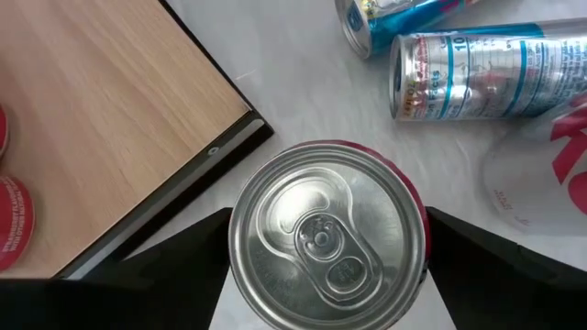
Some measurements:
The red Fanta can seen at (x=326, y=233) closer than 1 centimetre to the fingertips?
nope
